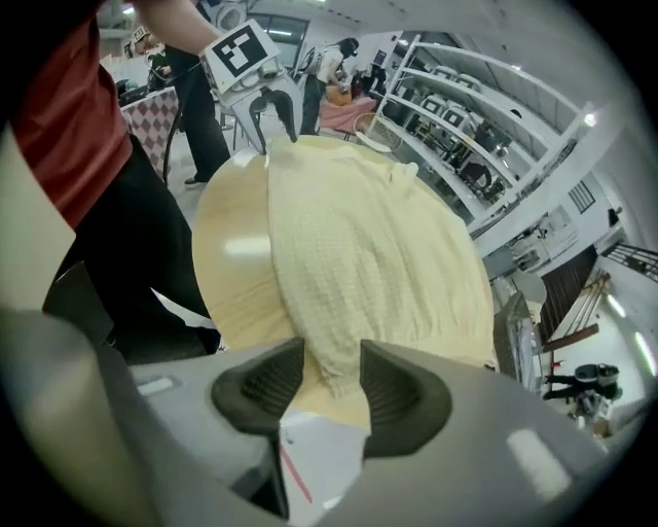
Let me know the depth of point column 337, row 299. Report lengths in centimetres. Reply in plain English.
Its depth is about 15.3 cm.

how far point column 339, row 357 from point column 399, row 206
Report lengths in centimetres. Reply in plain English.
Straight line: 26.3 cm.

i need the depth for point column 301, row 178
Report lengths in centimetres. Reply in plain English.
The depth is 22.8 cm.

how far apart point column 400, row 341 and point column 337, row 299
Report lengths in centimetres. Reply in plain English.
Straight line: 8.8 cm.

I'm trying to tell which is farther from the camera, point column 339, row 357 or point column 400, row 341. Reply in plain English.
Farther: point column 400, row 341

